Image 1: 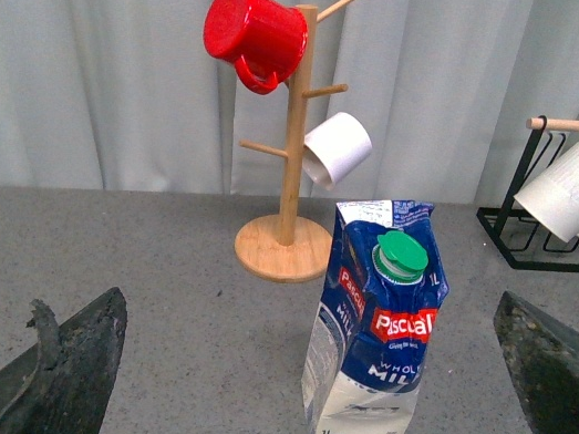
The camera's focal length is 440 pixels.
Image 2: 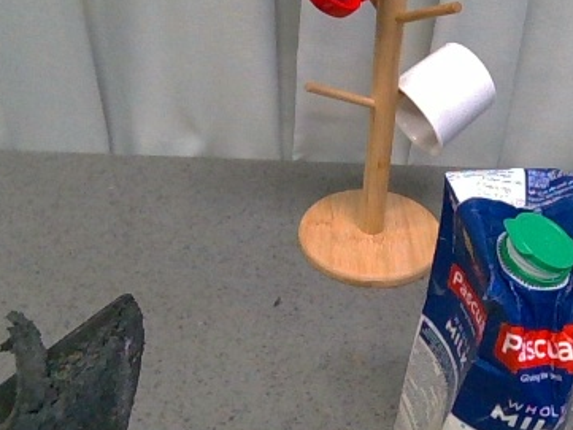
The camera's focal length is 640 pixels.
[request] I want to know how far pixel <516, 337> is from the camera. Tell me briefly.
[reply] Looks like 25.2cm.
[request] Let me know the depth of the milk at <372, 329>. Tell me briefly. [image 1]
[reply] Roughly 26.7cm from the viewpoint.
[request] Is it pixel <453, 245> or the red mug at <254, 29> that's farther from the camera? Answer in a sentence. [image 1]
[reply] Pixel <453, 245> is the more distant one.
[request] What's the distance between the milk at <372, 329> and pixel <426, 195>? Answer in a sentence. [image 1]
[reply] I get 49.6cm.
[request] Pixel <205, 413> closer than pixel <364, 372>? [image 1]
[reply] No
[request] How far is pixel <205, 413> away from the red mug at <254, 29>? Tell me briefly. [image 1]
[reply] Around 33.0cm, point to point.
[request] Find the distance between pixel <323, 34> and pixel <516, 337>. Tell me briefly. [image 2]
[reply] Straight line: 41.4cm.
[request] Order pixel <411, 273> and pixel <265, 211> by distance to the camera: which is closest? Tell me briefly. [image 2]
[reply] Looks like pixel <411, 273>.
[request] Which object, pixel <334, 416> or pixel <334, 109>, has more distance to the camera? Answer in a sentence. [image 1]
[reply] Pixel <334, 109> is more distant.
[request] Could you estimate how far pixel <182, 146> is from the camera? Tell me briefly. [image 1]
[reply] Depth: 64.7cm.
